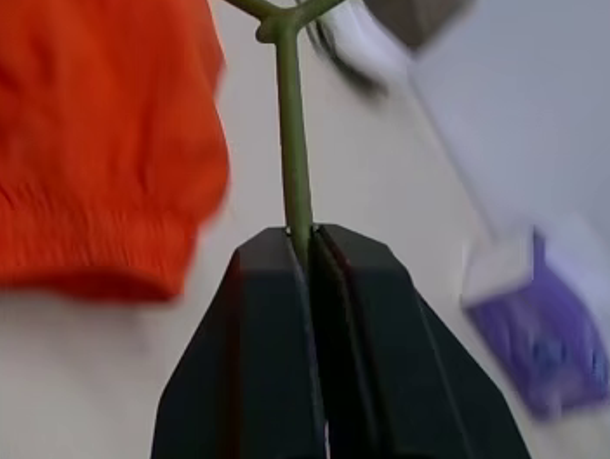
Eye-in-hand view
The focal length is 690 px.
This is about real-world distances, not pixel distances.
The distance separating the point at [435, 367] and the point at [65, 40] is roughly one hundred eighty-six millimetres.
Of the point at [150, 160] and the point at [576, 298], the more distant from the viewpoint is the point at [576, 298].
The z-distance from the camera to the point at [65, 40] is two hundred thirteen millimetres.
